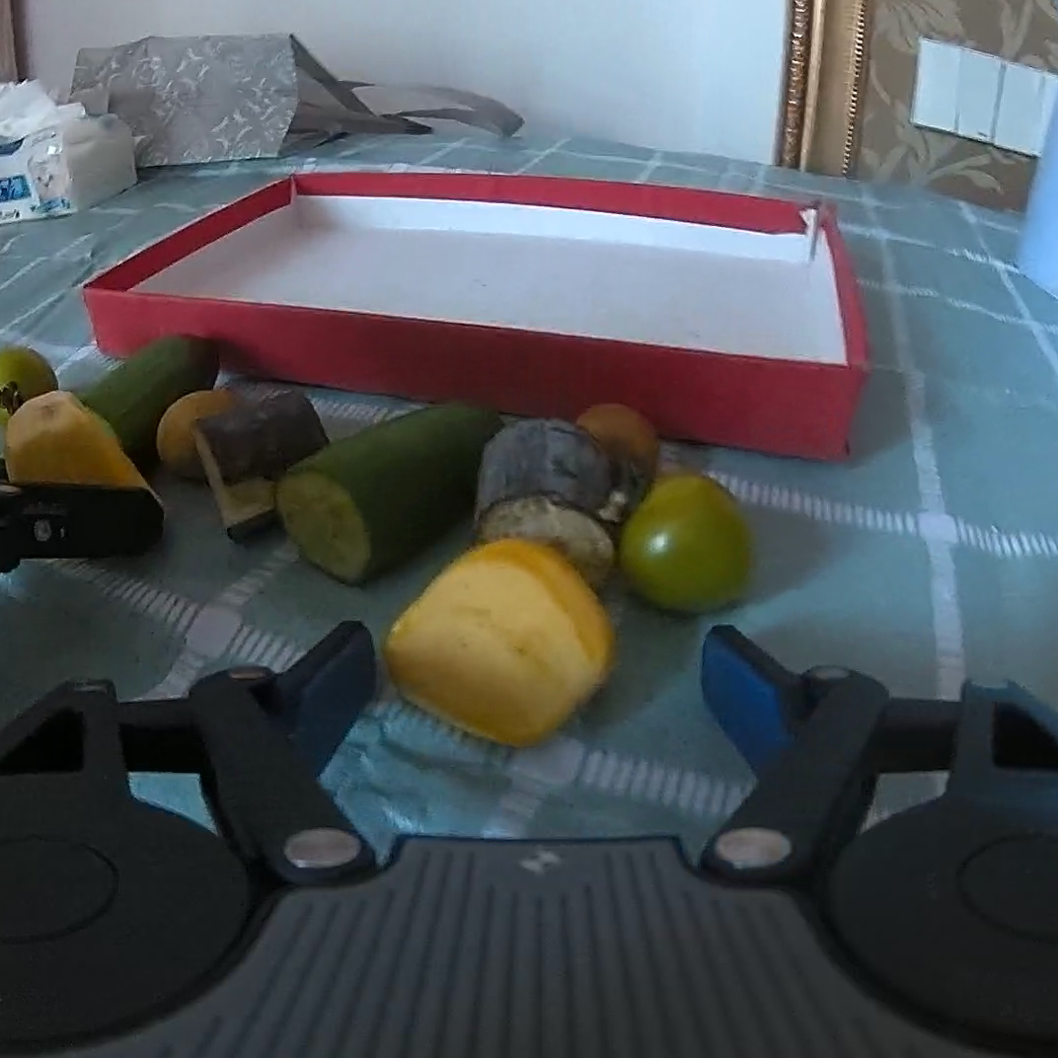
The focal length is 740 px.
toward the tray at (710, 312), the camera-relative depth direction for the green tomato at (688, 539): farther
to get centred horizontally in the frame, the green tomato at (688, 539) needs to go left.
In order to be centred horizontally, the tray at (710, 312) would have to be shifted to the left.
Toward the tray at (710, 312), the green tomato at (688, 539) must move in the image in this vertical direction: up.
